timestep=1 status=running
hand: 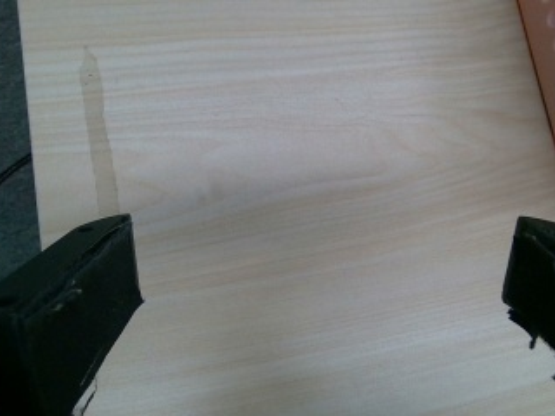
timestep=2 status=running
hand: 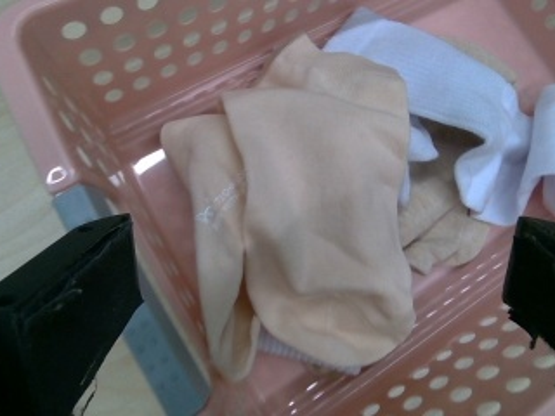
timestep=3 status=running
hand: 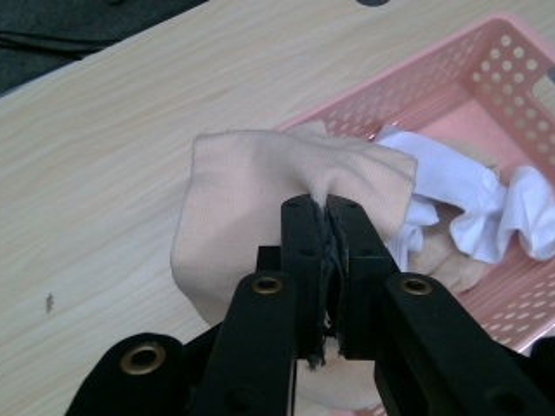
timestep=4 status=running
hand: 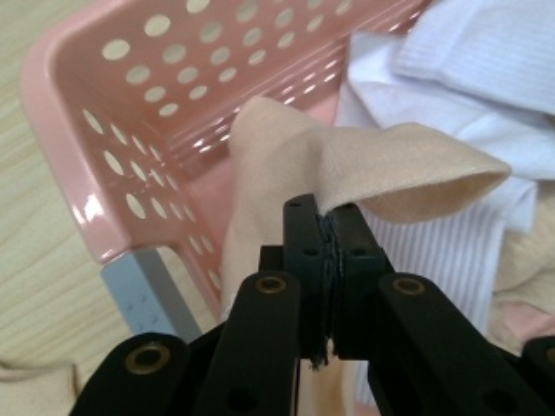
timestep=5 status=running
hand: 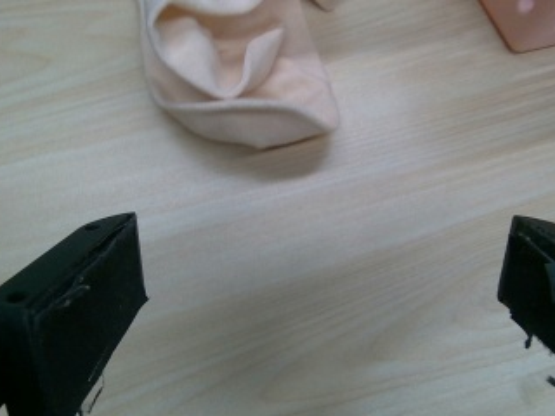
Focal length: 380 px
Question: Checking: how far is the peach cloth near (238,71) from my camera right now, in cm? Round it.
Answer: about 17 cm

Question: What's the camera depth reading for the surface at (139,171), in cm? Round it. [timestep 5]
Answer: about 17 cm

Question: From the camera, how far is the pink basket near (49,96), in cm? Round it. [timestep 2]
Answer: about 13 cm

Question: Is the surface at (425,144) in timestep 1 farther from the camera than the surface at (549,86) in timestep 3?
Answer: no

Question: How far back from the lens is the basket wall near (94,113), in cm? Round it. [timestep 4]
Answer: about 12 cm

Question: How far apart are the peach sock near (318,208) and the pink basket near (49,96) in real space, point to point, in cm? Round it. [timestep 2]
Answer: about 11 cm

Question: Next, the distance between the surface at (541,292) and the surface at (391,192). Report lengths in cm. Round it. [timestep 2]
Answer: about 9 cm

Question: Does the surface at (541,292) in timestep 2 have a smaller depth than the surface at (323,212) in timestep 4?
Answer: yes

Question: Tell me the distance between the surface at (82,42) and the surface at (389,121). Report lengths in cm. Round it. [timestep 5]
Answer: about 15 cm

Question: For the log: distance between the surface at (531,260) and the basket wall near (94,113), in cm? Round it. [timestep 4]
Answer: about 17 cm

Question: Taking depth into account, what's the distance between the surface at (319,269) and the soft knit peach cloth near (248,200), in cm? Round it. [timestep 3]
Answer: about 7 cm

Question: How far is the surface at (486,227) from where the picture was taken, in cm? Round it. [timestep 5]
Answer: about 16 cm

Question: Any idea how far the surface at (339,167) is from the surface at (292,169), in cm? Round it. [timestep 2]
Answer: about 2 cm

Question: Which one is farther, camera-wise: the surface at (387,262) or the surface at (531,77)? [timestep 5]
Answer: the surface at (531,77)

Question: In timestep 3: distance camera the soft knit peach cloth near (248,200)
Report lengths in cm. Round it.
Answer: about 15 cm

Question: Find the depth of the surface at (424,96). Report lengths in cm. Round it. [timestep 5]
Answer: about 18 cm

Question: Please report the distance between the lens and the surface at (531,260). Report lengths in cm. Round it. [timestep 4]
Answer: about 14 cm

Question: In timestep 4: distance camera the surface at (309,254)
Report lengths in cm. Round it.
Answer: about 8 cm

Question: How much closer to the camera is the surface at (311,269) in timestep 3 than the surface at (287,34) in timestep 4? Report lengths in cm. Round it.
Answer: 8 cm

